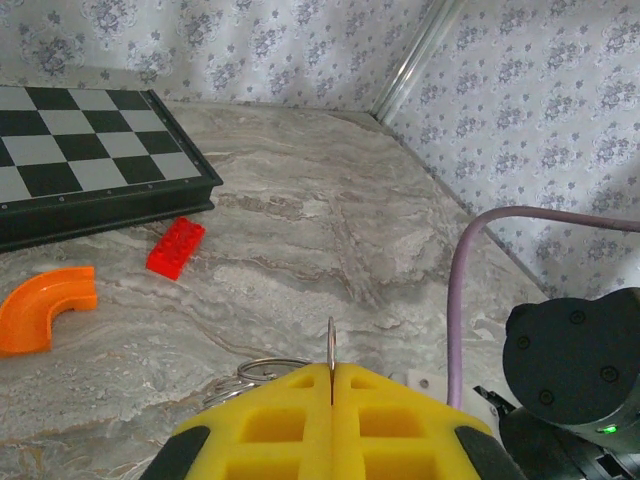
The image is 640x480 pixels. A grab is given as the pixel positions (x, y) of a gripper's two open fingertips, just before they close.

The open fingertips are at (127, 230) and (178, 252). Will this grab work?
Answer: No

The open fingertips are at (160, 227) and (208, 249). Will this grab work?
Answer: Yes

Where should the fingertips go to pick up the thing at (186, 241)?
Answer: [[151, 239], [200, 262]]

